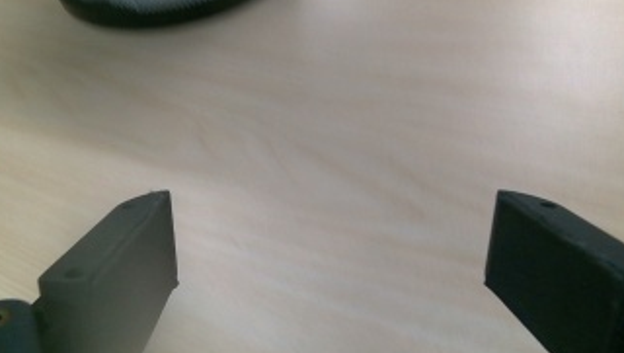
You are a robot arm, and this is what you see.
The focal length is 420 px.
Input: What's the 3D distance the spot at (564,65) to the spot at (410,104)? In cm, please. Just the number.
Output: 8.7
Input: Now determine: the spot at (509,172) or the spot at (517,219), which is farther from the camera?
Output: spot at (509,172)
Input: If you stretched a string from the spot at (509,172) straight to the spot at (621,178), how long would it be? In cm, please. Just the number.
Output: 4.5
